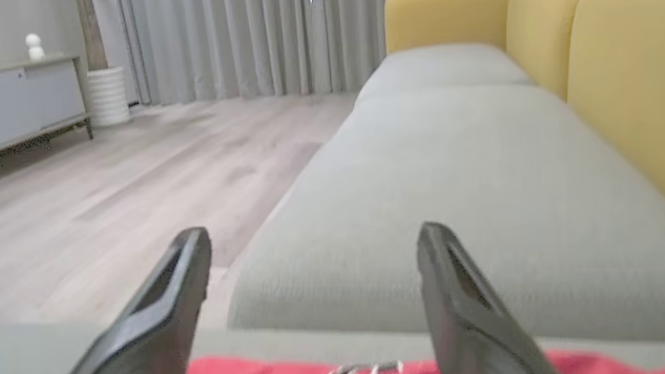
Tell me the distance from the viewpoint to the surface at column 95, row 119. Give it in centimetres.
314.7 centimetres.
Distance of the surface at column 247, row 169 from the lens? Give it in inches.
83.6 inches.
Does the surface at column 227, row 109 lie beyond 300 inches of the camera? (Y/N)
N.
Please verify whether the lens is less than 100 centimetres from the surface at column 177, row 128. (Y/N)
N.
